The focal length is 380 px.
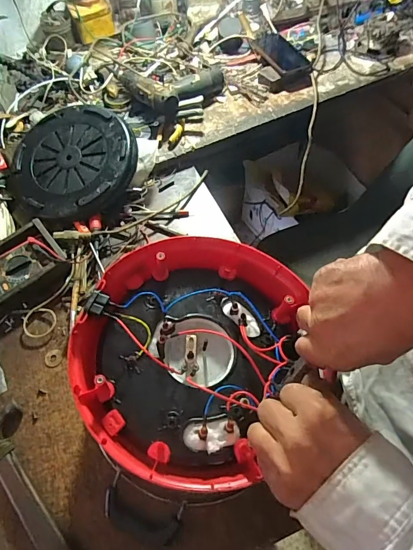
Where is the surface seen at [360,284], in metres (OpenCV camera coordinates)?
(0.116, 0.006, 0.299)

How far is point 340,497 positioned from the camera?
10.84 inches

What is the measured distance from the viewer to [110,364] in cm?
40.2

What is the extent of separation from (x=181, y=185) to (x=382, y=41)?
22.50 inches

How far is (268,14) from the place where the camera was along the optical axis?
0.947m

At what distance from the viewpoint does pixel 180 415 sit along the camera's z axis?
38.2cm

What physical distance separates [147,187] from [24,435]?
48.8 cm

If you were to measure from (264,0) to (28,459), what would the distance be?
1.125 metres

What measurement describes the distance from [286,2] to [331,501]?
1.083 m

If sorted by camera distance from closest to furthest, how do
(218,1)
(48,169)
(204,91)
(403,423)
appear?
1. (403,423)
2. (48,169)
3. (204,91)
4. (218,1)

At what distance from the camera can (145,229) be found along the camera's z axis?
70.1 centimetres

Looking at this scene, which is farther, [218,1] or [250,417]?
[218,1]

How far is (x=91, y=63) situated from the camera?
87.8 cm

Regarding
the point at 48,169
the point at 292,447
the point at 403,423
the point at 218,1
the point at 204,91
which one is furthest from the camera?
the point at 218,1

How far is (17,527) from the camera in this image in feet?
1.526

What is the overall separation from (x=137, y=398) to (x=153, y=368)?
3.4 centimetres

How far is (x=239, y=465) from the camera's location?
0.383 meters

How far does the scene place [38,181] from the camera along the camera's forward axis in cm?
69.4

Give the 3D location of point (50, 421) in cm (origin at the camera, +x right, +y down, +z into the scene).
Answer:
(-22.3, 20.7, 52.8)

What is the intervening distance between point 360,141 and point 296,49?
0.604 metres

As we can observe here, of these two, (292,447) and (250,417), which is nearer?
(292,447)

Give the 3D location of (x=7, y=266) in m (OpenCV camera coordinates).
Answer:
(-0.336, -0.016, 0.613)

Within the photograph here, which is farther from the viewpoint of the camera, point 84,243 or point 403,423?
point 84,243
